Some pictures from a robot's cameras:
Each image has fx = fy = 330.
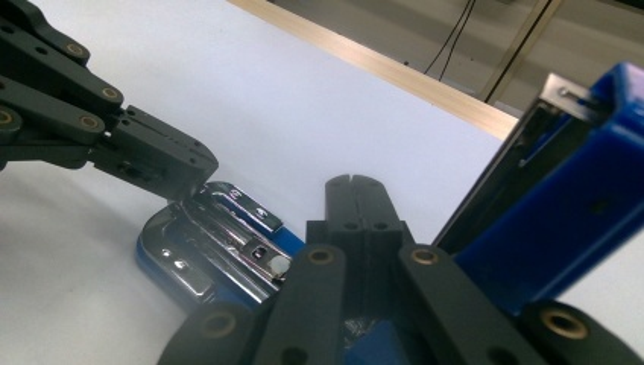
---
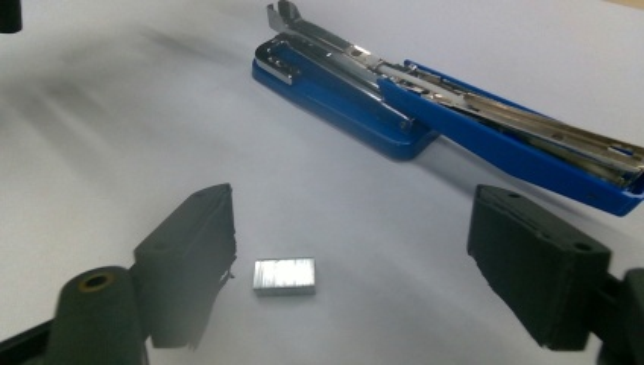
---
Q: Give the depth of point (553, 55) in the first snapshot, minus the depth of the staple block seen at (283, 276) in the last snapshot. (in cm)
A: 101.2 cm
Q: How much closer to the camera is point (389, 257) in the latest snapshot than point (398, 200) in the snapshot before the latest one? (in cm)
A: 7.3 cm
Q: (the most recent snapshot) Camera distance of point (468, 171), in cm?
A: About 16.6 cm
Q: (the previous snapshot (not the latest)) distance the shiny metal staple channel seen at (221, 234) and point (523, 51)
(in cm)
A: About 137.4 cm
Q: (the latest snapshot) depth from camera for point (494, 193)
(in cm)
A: About 8.6 cm
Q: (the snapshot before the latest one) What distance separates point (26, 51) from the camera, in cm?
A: About 11.2 cm
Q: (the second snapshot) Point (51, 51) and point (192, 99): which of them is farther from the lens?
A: Point (51, 51)
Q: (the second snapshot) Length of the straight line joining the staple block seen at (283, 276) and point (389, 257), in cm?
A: About 4.5 cm
